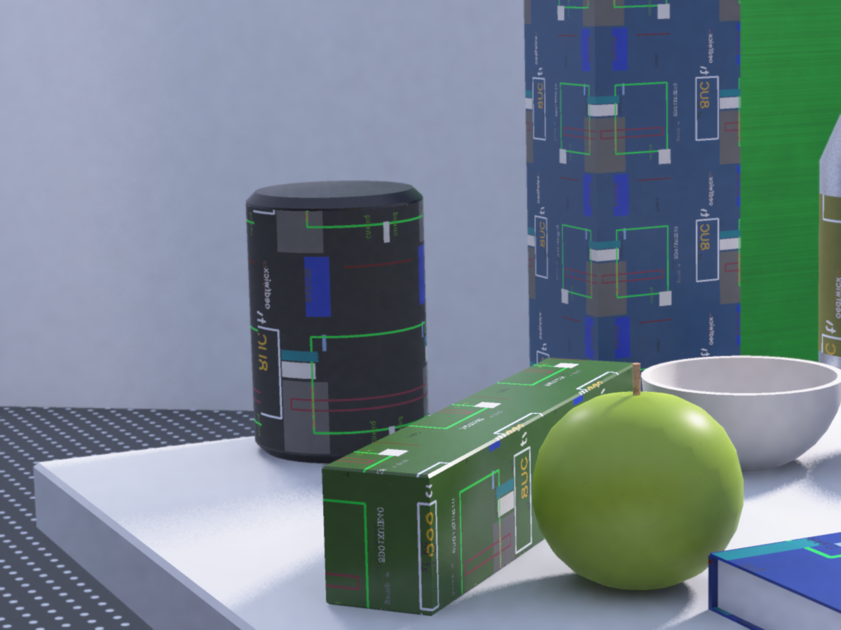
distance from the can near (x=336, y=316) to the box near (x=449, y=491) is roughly twenty centimetres
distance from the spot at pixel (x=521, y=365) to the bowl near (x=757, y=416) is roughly three hundred forty centimetres
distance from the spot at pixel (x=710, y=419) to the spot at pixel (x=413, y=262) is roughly twenty-two centimetres
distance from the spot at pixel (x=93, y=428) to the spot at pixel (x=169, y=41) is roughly seventy-eight centimetres
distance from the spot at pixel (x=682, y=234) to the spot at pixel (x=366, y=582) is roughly thirty centimetres
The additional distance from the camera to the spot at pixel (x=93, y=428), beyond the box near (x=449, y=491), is three hundred fifty-five centimetres.
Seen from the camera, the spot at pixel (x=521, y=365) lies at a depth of four hundred twenty-two centimetres.
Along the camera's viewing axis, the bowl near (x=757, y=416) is eighty-three centimetres out.
